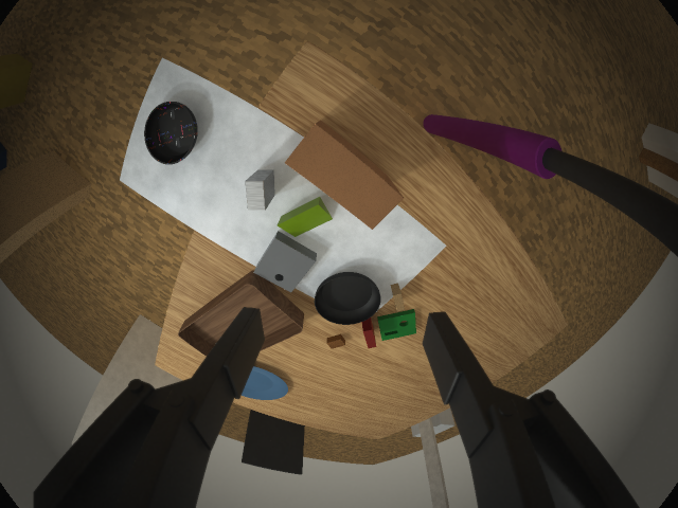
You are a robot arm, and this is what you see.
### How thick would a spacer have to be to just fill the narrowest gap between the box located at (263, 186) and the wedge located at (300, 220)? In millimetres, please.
40 millimeters

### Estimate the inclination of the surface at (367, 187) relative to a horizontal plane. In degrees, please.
0°

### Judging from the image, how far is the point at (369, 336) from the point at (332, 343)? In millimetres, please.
119 millimeters

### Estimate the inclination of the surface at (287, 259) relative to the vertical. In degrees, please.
90°

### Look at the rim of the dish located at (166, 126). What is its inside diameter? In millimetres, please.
108 millimeters

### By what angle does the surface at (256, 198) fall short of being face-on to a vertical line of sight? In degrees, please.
0°

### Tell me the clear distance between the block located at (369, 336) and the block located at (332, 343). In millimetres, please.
62 millimeters

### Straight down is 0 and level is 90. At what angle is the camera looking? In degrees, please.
32°

